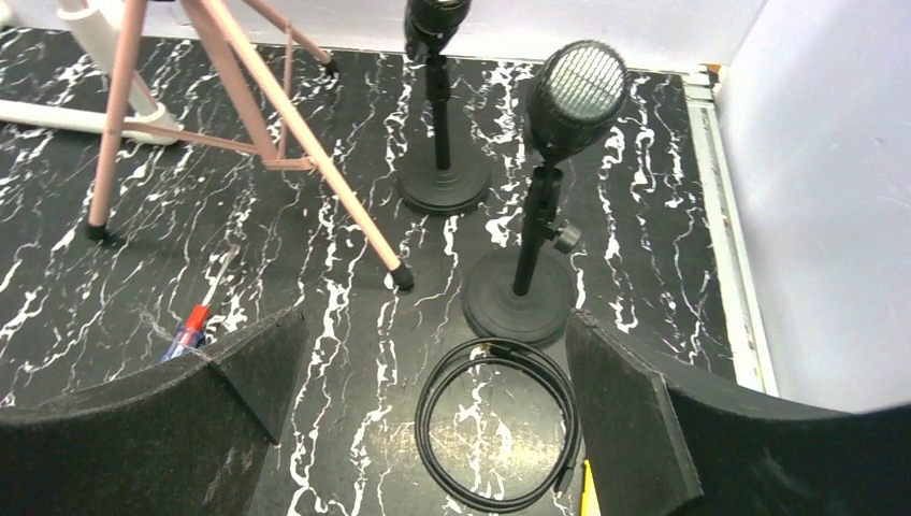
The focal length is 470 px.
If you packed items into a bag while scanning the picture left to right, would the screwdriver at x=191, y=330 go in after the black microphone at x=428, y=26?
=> No.
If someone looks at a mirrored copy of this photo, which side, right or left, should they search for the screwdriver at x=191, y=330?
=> Right.
